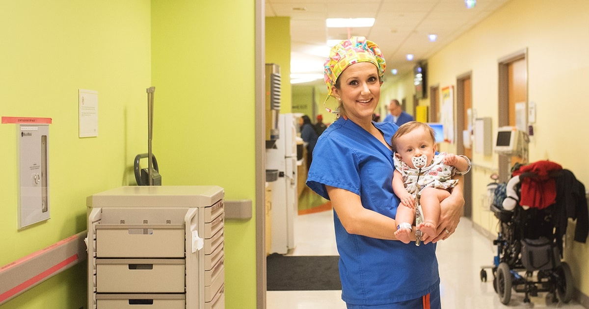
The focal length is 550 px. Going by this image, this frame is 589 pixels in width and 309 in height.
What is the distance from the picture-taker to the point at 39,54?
2131mm

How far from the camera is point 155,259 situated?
7.72ft

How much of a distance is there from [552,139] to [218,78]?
3.34m

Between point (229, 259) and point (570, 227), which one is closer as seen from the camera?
point (229, 259)

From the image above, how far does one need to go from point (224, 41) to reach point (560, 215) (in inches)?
113

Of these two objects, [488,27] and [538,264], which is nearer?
[538,264]

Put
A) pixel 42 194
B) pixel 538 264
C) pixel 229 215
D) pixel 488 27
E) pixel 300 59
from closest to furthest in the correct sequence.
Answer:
pixel 42 194, pixel 229 215, pixel 538 264, pixel 488 27, pixel 300 59

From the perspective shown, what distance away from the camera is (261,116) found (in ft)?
10.6

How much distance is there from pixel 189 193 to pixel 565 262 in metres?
3.47

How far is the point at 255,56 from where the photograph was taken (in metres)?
3.25

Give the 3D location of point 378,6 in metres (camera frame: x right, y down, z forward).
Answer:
(0.99, -1.76, 6.56)

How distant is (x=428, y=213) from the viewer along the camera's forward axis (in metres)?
1.59

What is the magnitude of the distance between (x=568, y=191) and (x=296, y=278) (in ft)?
7.93

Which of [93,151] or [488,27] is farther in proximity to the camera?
[488,27]

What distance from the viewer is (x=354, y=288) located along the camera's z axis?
1714 mm

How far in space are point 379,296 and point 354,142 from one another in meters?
0.47

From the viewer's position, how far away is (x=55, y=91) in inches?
88.8

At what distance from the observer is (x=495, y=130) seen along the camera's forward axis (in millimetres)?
6883

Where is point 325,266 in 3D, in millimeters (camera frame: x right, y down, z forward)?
(312, 1116, 5520)

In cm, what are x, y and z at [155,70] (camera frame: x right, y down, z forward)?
(-84, -50, 333)

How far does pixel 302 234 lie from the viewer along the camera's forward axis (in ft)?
23.7

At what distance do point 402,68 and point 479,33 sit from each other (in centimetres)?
581

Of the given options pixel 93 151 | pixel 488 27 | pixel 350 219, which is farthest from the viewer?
pixel 488 27
